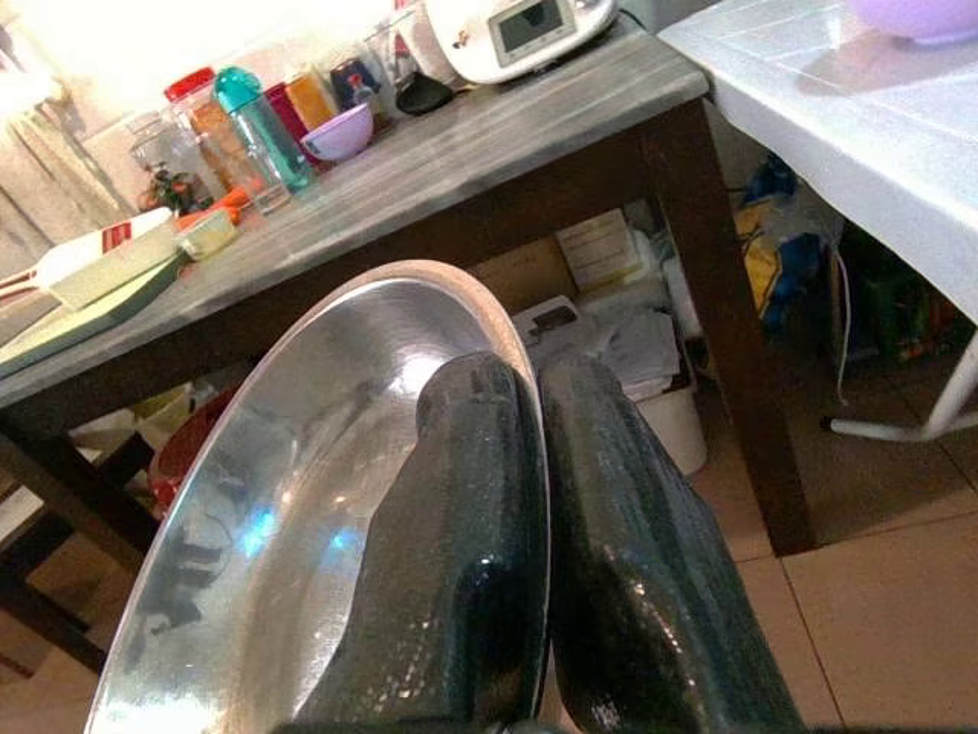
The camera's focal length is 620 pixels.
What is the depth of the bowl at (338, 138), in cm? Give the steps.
Real span ≈ 11.8 cm
Endpoints: (310, 153), (372, 122)
Span in the image = √((372 − 310)² + (153 − 122)²) = 69 px
Depth = focal length × real span ÷ span in the image = 620 × 11.8 ÷ 69 = 106.0 cm
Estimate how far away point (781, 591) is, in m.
0.879
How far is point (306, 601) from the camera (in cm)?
17.9
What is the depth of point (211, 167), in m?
1.215
